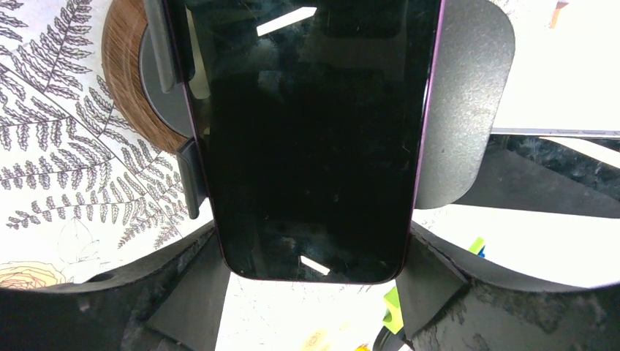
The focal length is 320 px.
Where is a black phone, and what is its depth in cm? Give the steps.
Position in the image: (308, 113)
Edges: (199, 141), (422, 141)
Span in pixels = 422 − 199 = 223 px
True span ≈ 6.5 cm
Depth = focal length × true span ÷ span in pixels = 320 × 6.5 ÷ 223 = 9.3 cm
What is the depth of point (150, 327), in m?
0.072
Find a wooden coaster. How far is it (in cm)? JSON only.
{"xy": [126, 20], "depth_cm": 12.1}
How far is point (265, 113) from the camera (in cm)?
8.8
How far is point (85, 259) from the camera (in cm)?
15.7
